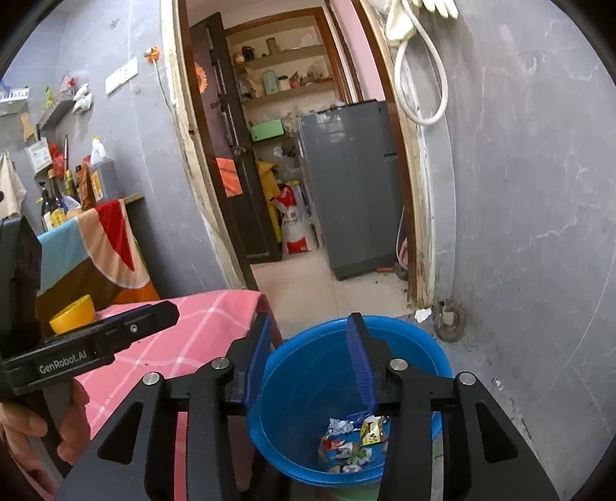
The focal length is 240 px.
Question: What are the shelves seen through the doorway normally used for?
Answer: Storing things

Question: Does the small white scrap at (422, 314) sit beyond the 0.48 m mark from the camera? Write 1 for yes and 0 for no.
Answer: 1

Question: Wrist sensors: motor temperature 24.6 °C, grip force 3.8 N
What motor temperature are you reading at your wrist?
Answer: My wrist motor temperature reads 24.6 °C.

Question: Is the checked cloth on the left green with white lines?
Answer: No, it's pink with white lines.

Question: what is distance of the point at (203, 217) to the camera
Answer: That's 0.725 m.

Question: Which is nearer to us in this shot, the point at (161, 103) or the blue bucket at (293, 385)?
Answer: The blue bucket at (293, 385) is nearer the lens.

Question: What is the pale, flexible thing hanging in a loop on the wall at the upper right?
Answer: A hose

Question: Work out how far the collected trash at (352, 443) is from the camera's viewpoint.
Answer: Depth: 0.367 m.

